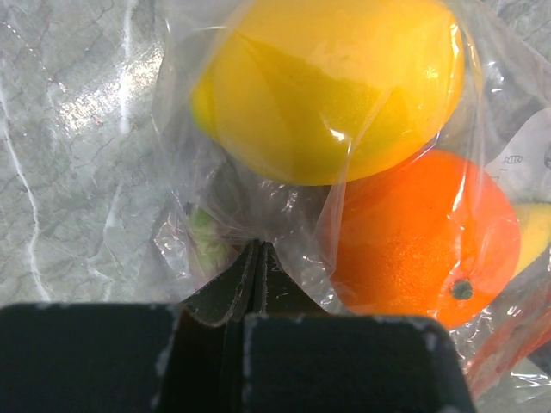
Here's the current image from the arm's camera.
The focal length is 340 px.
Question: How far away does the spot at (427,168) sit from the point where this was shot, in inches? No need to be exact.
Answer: That's 5 inches.

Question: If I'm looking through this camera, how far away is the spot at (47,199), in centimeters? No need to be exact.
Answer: Looks like 14 centimeters.

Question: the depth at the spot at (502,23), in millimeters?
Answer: That's 149 millimeters.

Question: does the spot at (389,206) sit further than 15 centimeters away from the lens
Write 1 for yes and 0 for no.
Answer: 0

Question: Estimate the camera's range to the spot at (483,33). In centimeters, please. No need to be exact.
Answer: 14 centimeters.

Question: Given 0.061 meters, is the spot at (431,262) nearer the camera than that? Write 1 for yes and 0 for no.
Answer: 0

